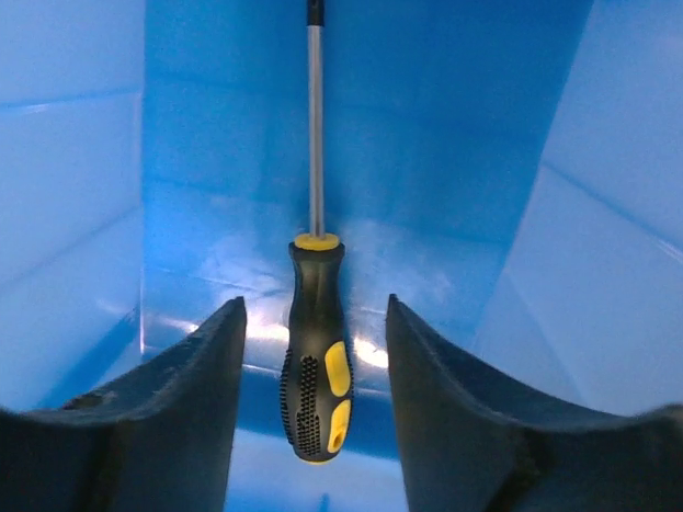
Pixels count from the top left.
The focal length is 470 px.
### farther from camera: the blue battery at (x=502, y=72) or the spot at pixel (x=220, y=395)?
No blue battery in view, so I can't say.

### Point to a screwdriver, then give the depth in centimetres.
(x=317, y=346), 15.4 cm

